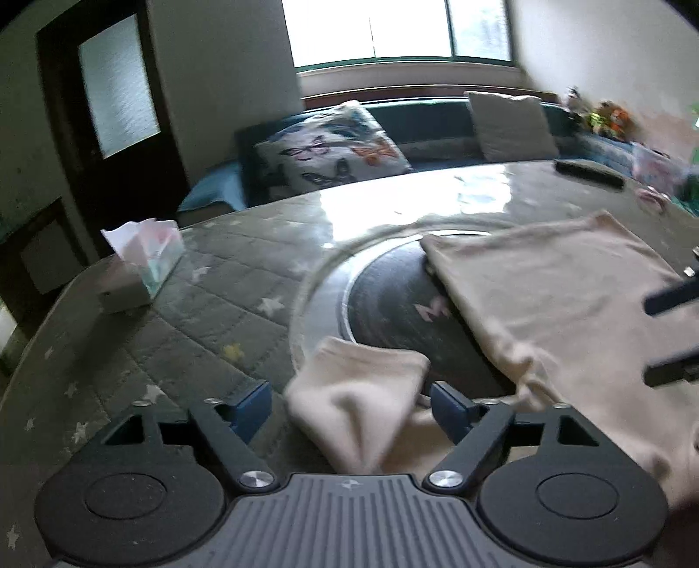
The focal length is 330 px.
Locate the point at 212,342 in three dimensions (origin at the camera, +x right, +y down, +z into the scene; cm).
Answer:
(-12.1, 3.0, 26.3)

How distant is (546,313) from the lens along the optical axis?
23.4cm

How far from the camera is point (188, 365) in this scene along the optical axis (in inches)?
9.62

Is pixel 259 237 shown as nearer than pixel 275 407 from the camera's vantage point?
No

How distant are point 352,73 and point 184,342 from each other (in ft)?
8.10

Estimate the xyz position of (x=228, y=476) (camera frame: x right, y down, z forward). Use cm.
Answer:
(-2.8, 3.8, 6.2)

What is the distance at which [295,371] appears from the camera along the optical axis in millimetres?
229

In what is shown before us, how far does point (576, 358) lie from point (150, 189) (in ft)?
7.45

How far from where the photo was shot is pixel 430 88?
1.92 meters

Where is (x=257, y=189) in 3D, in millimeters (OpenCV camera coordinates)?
(-475, -590, 1507)

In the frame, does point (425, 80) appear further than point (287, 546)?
Yes

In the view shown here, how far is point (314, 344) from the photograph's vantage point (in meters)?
0.25

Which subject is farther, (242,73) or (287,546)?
(242,73)

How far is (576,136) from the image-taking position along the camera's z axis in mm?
1701

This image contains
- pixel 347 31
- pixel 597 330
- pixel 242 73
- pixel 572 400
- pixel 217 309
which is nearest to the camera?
pixel 572 400

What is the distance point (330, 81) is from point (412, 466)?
8.338 feet

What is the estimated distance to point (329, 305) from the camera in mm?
285

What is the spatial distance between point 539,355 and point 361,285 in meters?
0.17

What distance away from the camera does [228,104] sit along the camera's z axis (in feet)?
4.84

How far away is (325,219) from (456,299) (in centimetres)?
23.2

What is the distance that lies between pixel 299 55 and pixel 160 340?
257.6cm

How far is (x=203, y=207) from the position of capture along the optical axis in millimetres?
1050

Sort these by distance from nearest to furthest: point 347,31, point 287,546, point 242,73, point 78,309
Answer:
point 287,546 → point 78,309 → point 242,73 → point 347,31
